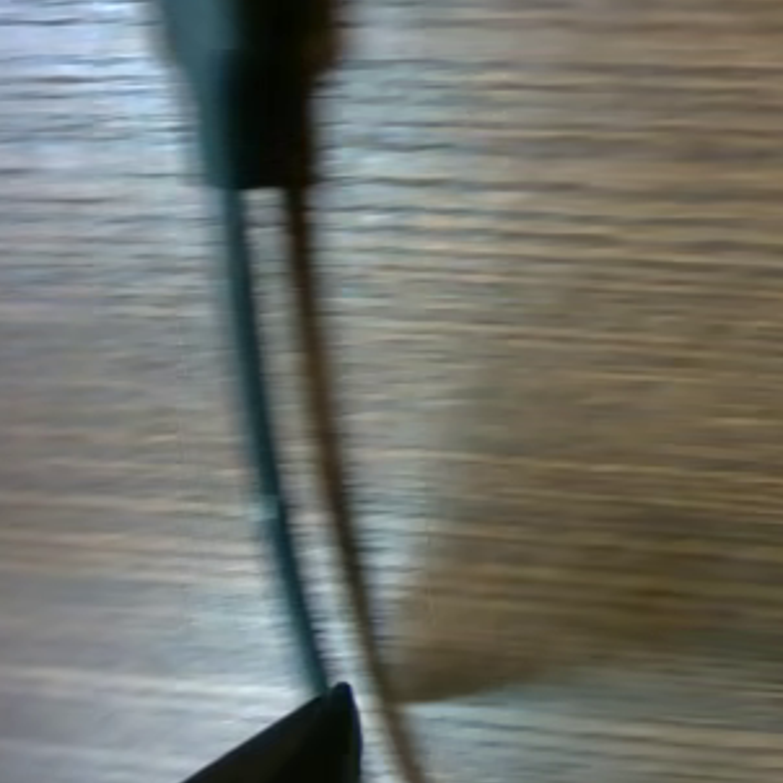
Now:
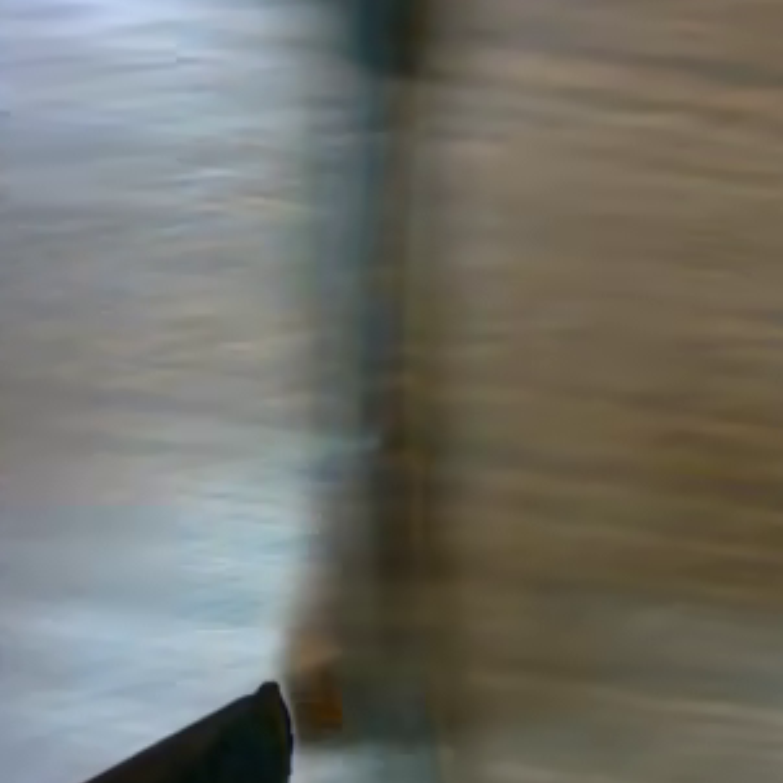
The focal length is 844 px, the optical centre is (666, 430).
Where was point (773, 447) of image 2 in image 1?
[663, 475]
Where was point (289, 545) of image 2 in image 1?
[250, 591]
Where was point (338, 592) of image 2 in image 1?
[297, 631]
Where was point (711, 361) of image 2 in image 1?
[592, 399]
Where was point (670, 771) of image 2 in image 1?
out of view
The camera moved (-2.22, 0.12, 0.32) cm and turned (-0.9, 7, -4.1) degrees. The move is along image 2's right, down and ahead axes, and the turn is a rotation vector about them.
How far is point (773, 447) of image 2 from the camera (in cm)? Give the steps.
In image 1: (663, 475)
Lens distortion: small
Without the rotation = (663, 475) rotated by (0.9, -7, 4.1) degrees = (557, 458)
Shift in x = 557 − 773 = -216 px
Pixels from centre = 557 − 666 = -109 px
Depth = (focal length × move right − pixels from centre × move ahead) / shift = (844 × (-2.22) − (-109) × 0.32) / (-216) = (-1873.68 − (-34.88)) / (-216) = -1838.8 / (-216) = 8.5 cm
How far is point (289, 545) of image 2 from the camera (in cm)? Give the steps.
In image 1: (250, 591)
Lens distortion: small
Without the rotation = (250, 591) rotated by (0.9, -7, 4.1) degrees = (103, 552)
Shift in x = 103 − 289 = -186 px
Pixels from centre = 103 − 666 = -563 px
Depth = (focal length × move right − pixels from centre × move ahead) / shift = (844 × (-2.22) − (-563) × 0.32) / (-186) = (-1873.68 − (-180.16)) / (-186) = -1693.52 / (-186) = 9.1 cm
